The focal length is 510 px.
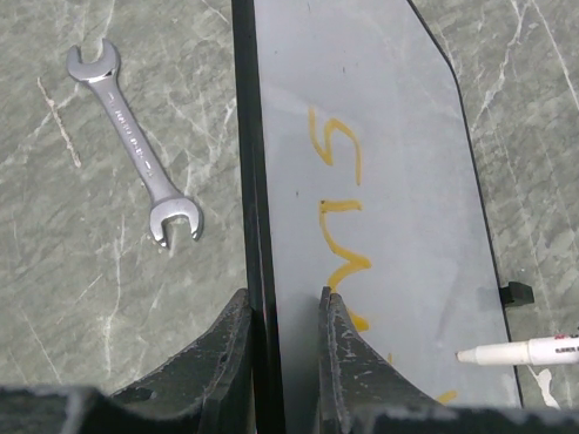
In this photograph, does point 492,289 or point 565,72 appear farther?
point 565,72

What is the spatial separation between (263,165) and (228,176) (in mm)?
299

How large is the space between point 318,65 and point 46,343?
328mm

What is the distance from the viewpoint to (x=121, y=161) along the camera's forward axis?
44.9 centimetres

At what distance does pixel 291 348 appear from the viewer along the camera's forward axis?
128 mm

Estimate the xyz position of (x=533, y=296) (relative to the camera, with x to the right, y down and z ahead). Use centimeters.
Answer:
(18.6, 6.0, 37.2)

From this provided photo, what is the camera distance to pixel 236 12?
16.0 cm

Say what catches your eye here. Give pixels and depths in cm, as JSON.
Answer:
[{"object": "whiteboard", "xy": [383, 135], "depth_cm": 23.4}, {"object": "silver wrench", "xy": [134, 141], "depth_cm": 45.3}, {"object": "marker", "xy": [571, 346], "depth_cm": 16.8}]

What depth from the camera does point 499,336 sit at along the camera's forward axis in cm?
33.3

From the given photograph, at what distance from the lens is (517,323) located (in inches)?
14.99

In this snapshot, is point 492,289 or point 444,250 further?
point 492,289

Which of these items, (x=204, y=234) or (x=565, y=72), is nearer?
(x=204, y=234)

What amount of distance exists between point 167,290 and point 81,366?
3.38 inches

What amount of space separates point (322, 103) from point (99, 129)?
33.1cm

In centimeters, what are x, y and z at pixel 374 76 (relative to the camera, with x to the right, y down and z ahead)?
(4.1, -6.7, 24.4)

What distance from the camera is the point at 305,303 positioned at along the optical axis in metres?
0.141

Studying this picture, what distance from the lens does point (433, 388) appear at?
0.677ft

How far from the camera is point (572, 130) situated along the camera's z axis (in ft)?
1.419
